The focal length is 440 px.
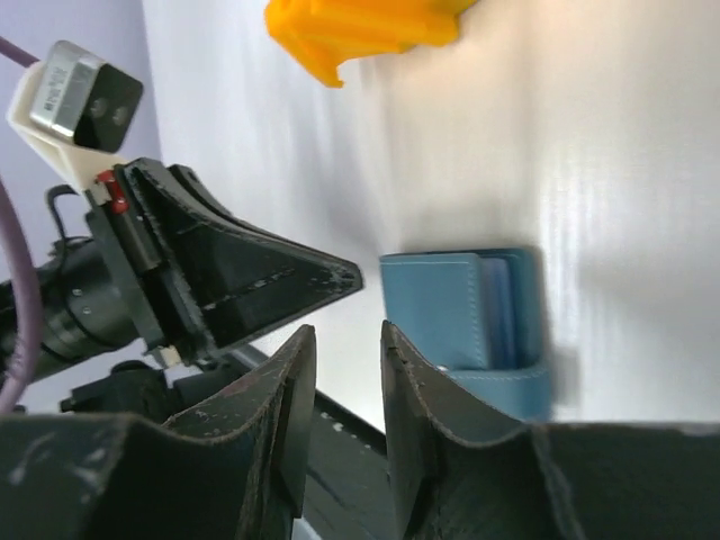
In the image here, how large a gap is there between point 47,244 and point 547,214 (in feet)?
2.225

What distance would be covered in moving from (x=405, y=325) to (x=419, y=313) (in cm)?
1.1

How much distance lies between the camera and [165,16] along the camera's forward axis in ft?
1.756

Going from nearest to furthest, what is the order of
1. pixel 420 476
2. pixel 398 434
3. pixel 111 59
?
pixel 420 476
pixel 398 434
pixel 111 59

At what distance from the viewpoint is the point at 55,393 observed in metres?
0.619

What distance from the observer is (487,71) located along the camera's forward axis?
174 millimetres

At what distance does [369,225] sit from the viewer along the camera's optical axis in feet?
0.830

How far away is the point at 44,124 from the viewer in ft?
0.670

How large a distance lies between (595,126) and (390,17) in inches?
3.20

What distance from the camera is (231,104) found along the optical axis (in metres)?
0.399

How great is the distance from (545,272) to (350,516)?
9.40 inches

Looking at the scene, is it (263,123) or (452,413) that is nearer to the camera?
(452,413)

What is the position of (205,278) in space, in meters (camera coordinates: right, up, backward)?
(-0.077, -0.002, -0.219)

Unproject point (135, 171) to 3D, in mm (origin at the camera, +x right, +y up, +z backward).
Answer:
(-104, 47, -203)

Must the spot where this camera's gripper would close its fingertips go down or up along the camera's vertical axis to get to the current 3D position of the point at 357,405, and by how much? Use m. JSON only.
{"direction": "down", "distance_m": 0.068}

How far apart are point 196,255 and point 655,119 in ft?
0.635

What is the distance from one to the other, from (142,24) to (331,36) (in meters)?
0.627

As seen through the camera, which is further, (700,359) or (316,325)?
(316,325)

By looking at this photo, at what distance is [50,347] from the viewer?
0.222 m

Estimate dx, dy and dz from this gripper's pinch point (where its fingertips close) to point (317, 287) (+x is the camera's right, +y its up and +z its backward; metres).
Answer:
(-0.017, 0.013, -0.073)

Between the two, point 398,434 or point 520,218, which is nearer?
point 398,434

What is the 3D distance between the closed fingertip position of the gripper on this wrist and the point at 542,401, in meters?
0.079

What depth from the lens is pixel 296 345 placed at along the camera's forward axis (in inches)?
4.67

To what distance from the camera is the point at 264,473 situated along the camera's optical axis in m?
0.061

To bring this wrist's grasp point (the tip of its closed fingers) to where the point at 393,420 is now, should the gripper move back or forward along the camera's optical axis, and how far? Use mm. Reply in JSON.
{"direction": "back", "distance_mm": 46}

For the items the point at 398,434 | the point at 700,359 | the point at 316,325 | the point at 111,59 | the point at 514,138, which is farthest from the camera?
the point at 111,59

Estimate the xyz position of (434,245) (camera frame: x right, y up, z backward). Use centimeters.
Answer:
(3.6, 1.3, -21.2)
